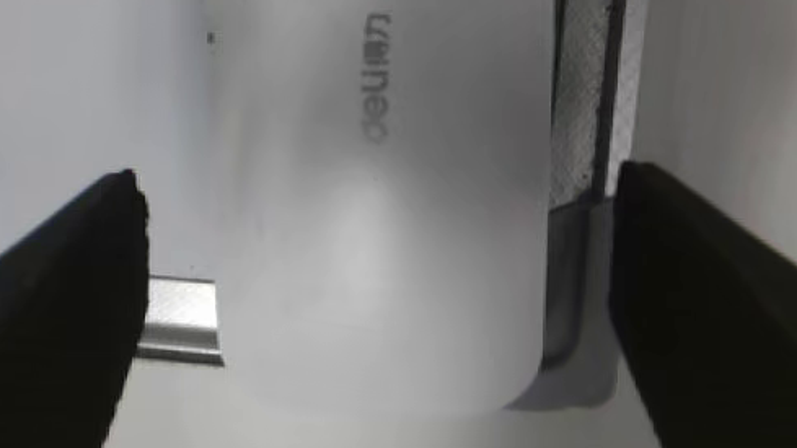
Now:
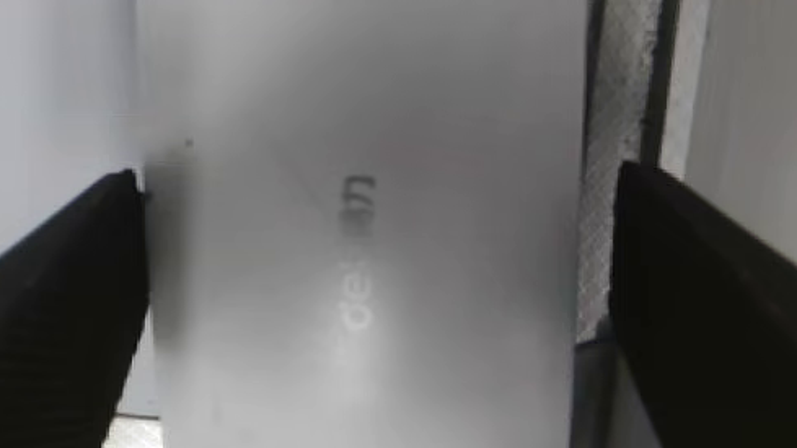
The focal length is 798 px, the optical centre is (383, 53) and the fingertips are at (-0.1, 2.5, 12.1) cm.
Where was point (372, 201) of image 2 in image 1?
[388, 36]
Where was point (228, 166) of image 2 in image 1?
[274, 12]
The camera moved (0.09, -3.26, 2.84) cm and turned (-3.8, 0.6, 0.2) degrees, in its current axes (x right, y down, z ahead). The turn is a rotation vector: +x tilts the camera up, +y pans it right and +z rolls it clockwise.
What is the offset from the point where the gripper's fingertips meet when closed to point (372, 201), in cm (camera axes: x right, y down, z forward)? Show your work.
Match in image 1: (388, 36)
Lens distortion: small
Without the rotation = (388, 36) rotated by (3.8, -0.6, -0.2) degrees = (379, -17)
Parallax in y = -17 − 201 = -218 px
Pixels from centre = -17 − 53 = -70 px
Depth = (focal length × move down − pixels from centre × move ahead) ÷ parallax = (798 × (-3.26) − (-70) × 2.84) ÷ (-218) = (-2601.48 − (-198.8)) ÷ (-218) = -2402.68 ÷ (-218) = 11.0 cm
Right of the camera = (x − centre x) × depth ÷ focal length = (372 − 383) × 11.0 ÷ 798 = -0.2 cm
Down from the camera = (y − centre y) × depth ÷ focal length = (201 − 53) × 11.0 ÷ 798 = 2.0 cm
From the fingertips = (right, down, depth) − fingertips = (-0.2, 2.0, 11.0) − (-0.1, 2.5, 12.1) = (-0.1, -0.5, -1.1) cm
If I closed now, would that point be between the fingertips? yes
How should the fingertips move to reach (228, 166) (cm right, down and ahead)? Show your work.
Match in image 1: (274, 12)
Lens distortion: small
Without the rotation = (274, 12) rotated by (3.8, -0.6, -0.2) degrees = (265, -41)
Parallax in y = -41 − 166 = -207 px
Pixels from centre = -41 − 53 = -94 px
Depth = (focal length × move down − pixels from centre × move ahead) ÷ parallax = (798 × (-3.26) − (-94) × 2.84) ÷ (-207) = (-2601.48 − (-266.96)) ÷ (-207) = -2334.52 ÷ (-207) = 11.3 cm
Right of the camera = (x − centre x) × depth ÷ focal length = (228 − 383) × 11.3 ÷ 798 = -2.2 cm
Down from the camera = (y − centre y) × depth ÷ focal length = (166 − 53) × 11.3 ÷ 798 = 1.6 cm
From the fingertips = (right, down, depth) − fingertips = (-2.2, 1.6, 11.3) − (-0.1, 2.5, 12.1) = (-2.1, -0.9, -0.8) cm
If I closed now, would that point be between the fingertips? maybe
